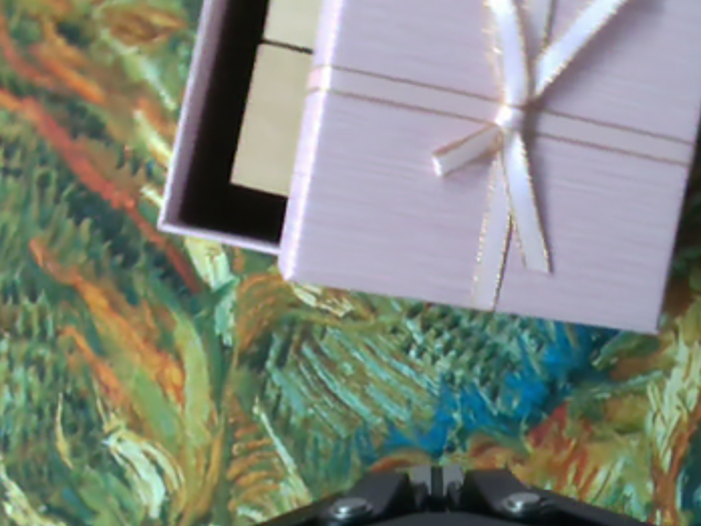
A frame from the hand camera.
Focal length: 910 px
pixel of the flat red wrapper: Not in view
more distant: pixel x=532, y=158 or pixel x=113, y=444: Pixel x=113, y=444
